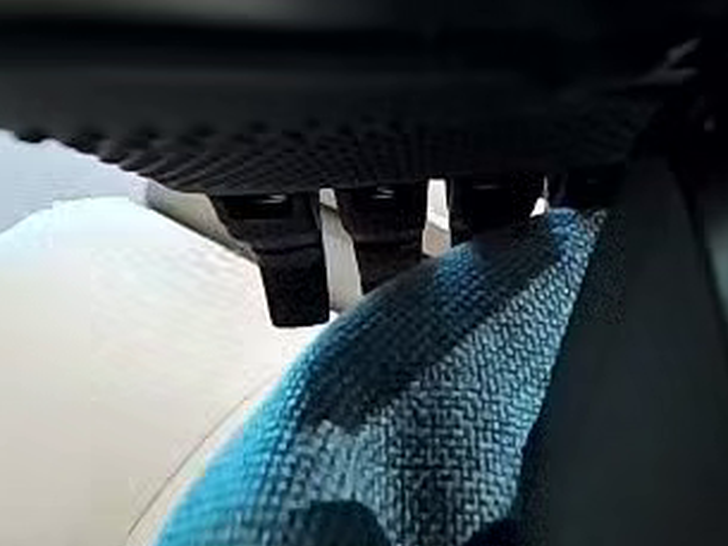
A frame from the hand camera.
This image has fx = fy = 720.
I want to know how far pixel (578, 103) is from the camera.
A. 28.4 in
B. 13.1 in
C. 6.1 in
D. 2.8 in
D
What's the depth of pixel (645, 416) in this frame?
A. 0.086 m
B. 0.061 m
B
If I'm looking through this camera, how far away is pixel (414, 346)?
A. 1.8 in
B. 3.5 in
B
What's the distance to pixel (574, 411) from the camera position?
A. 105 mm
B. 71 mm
B
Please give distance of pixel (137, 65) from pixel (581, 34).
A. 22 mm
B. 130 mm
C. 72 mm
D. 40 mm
D
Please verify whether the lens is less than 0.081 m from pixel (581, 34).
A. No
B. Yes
B
